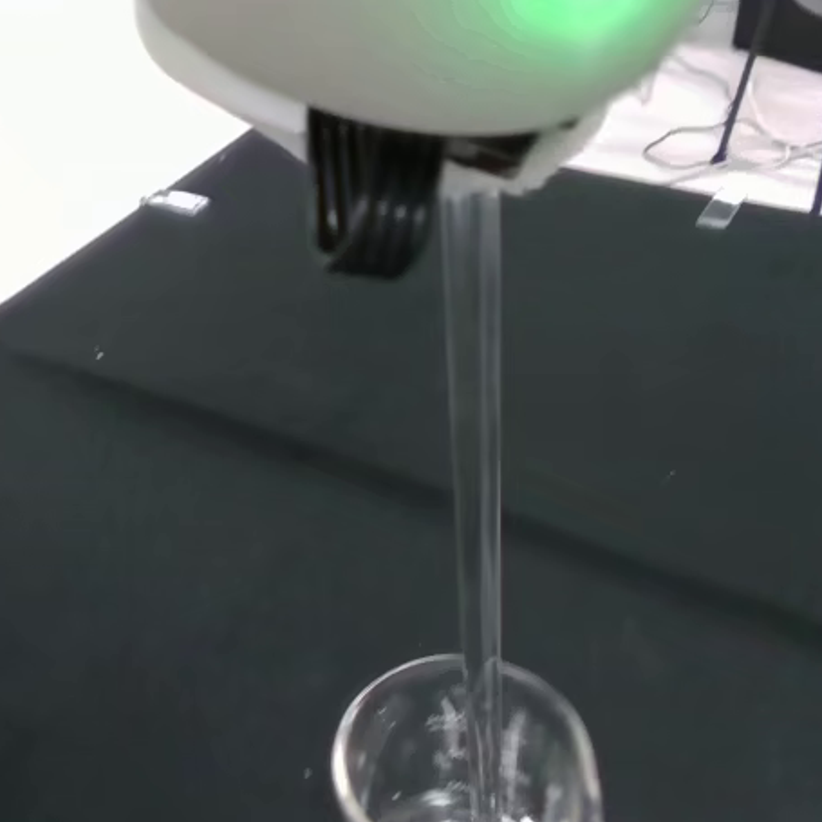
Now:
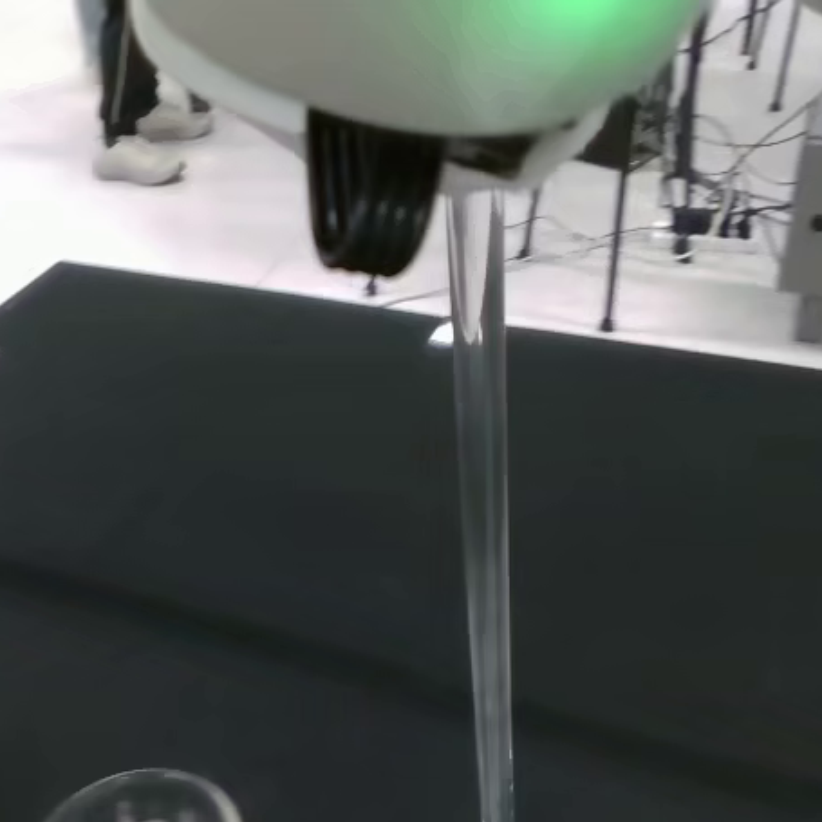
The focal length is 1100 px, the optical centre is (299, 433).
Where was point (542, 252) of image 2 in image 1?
[739, 157]
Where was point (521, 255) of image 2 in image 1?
[715, 160]
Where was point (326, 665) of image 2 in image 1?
[596, 563]
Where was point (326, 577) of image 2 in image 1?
[589, 467]
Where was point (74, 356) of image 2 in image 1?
[293, 214]
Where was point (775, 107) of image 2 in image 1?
out of view
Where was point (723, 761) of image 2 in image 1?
out of view
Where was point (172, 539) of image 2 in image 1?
[411, 412]
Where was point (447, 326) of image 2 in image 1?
[714, 204]
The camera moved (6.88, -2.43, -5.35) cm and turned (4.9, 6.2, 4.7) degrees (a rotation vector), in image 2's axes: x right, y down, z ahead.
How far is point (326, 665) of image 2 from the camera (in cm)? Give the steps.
Same point in image 1: (596, 563)
Lens distortion: small
Corrected for the turn = (596, 563) rotated by (-4.9, -6.2, -4.7) degrees = (488, 636)
Disparity in x = 488 − 326 = 162 px
Pixels from centre = 488 − 299 = 189 px
Depth = (focal length × move right − pixels from centre × move ahead) / disparity = (1100 × 6.88 − 189 × (-5.35)) / 162 = (7568 − (-1011.15)) / 162 = 8579.15 / 162 = 53.0 cm
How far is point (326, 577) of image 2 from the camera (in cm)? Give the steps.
Same point in image 1: (589, 467)
Lens distortion: small
Corrected for the turn = (589, 467) rotated by (-4.9, -6.2, -4.7) degrees = (472, 541)
Disparity in x = 472 − 326 = 146 px
Pixels from centre = 472 − 299 = 173 px
Depth = (focal length × move right − pixels from centre × move ahead) / disparity = (1100 × 6.88 − 173 × (-5.35)) / 146 = (7568 − (-925.55)) / 146 = 8493.55 / 146 = 58.2 cm
